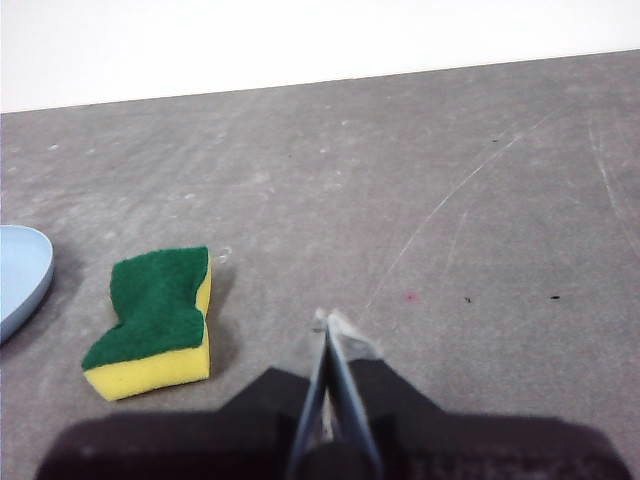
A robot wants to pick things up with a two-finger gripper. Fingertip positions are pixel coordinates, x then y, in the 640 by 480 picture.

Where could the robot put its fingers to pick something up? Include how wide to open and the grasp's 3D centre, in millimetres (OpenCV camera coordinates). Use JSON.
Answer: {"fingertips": [[97, 328], [228, 304]], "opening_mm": 88, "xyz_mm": [-111, 53, 306]}

